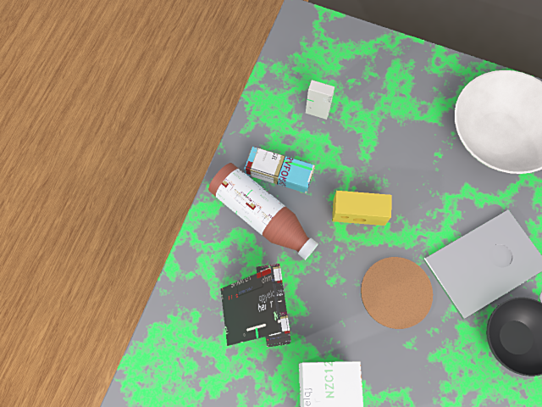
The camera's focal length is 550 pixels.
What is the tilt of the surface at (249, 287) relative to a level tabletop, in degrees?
~57°
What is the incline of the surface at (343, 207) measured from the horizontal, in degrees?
~0°
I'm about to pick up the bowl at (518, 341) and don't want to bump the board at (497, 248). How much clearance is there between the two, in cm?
~1.5 centimeters
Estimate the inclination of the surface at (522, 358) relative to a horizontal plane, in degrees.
~29°
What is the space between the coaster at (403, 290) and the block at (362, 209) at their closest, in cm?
~4.9 centimeters
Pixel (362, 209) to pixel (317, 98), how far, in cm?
~18.3 centimeters
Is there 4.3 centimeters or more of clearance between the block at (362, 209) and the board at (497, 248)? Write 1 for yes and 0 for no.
1
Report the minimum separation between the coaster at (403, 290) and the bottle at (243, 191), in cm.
~8.3 centimeters
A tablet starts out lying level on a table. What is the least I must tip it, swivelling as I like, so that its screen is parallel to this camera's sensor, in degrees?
~17°
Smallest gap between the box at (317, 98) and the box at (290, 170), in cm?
~9.2 centimeters
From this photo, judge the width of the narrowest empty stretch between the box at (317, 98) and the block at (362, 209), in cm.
~13.6 centimeters
